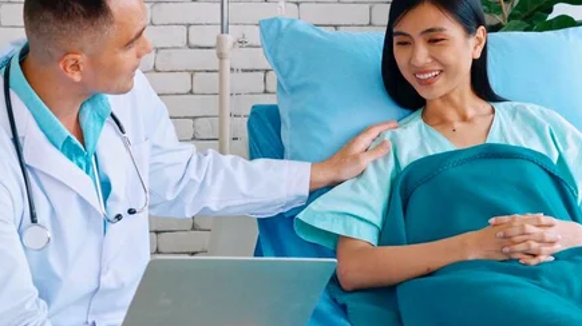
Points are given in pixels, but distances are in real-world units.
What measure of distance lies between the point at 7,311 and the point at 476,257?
33.4 inches

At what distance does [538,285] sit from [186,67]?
1862mm

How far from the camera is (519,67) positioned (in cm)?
268

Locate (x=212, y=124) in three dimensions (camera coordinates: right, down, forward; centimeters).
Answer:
(-24, -12, 369)

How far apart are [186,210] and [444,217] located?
506mm

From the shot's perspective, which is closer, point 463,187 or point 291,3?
point 463,187

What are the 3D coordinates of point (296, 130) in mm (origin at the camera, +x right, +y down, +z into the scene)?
(12, -71, 2561)

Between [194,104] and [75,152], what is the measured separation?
67.5 inches

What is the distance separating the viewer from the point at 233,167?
2.37 meters

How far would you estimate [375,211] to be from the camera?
232 cm

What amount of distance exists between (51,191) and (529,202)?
92 cm

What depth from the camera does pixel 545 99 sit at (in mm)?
2659

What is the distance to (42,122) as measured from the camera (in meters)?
1.92

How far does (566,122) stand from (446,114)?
0.89ft

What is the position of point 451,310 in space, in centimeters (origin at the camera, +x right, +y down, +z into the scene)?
(27, 25, 200)

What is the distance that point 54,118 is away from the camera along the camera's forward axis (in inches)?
75.4

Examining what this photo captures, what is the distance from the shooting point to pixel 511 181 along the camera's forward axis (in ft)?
7.58

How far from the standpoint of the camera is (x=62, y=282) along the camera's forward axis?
1.94m

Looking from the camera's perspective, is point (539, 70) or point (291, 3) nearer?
point (539, 70)

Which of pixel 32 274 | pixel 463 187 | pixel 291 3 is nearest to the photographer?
pixel 32 274

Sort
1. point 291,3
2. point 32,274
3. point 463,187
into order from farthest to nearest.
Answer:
point 291,3 > point 463,187 > point 32,274

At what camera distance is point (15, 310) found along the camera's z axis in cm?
178

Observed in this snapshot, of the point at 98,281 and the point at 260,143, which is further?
the point at 260,143
